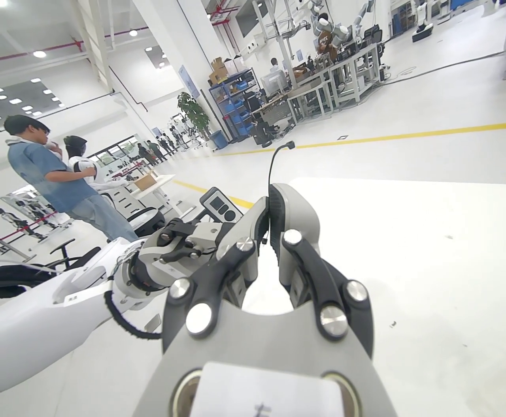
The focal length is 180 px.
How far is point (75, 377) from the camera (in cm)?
127.8
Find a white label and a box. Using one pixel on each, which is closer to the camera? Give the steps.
White label: at (229, 390), depth: about 4.3 cm
Box: at (144, 181), depth: about 260.2 cm
Depths: 4.3 < 260.2
Closer to the camera: white label
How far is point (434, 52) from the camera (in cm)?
371.6
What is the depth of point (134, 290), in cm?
21.6
